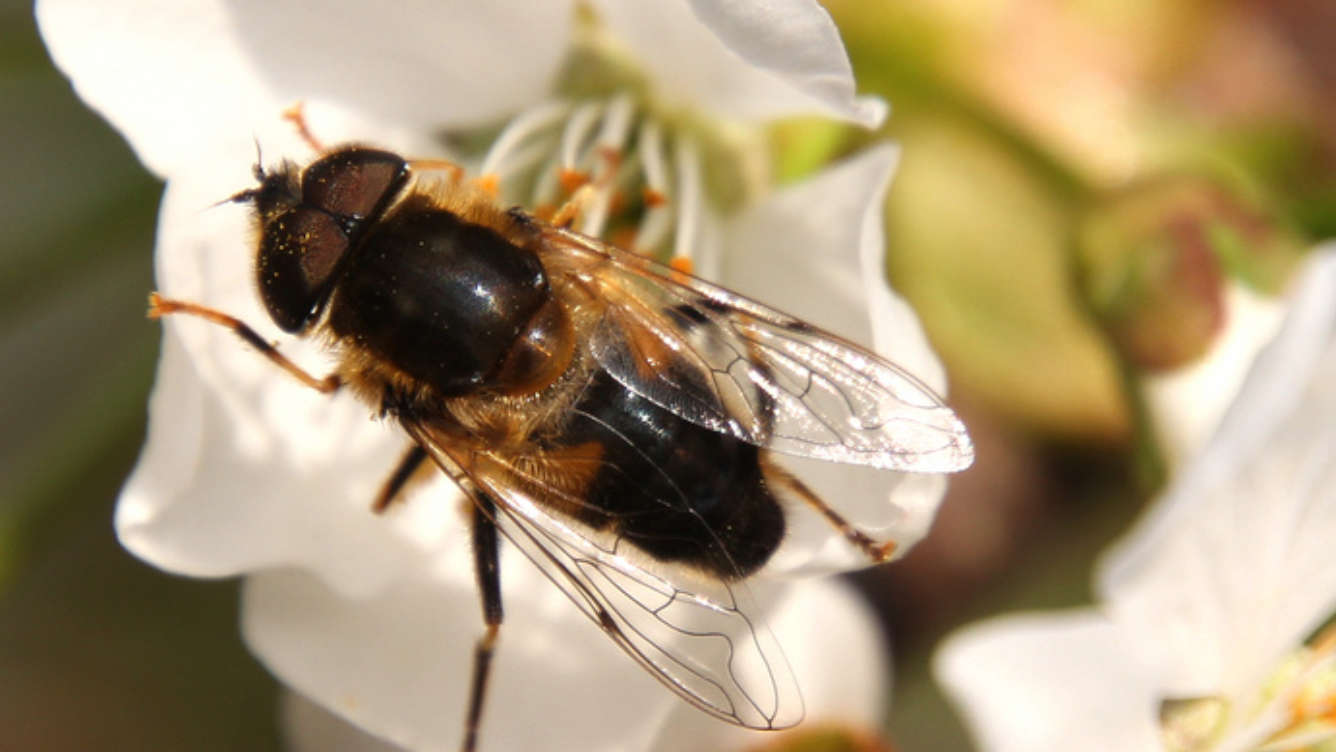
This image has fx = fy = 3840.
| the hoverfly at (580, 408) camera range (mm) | 79 |
